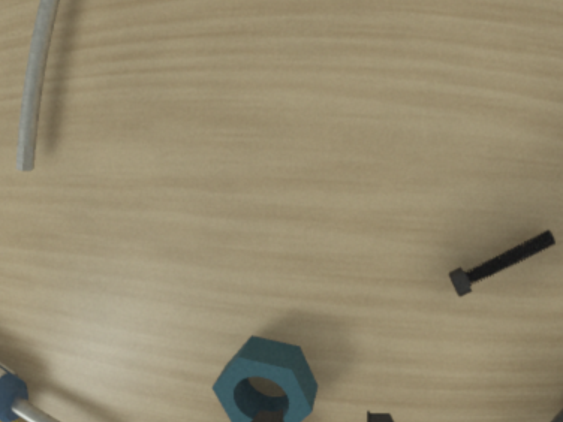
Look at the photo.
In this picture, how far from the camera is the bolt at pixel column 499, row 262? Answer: 4.9 inches
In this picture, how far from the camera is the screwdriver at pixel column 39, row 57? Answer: 5.6 inches
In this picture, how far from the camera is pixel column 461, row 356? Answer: 5.5 inches
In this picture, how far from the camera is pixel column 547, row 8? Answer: 4.4 inches
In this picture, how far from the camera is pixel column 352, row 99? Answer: 5.2 inches
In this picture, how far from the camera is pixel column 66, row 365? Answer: 7.2 inches
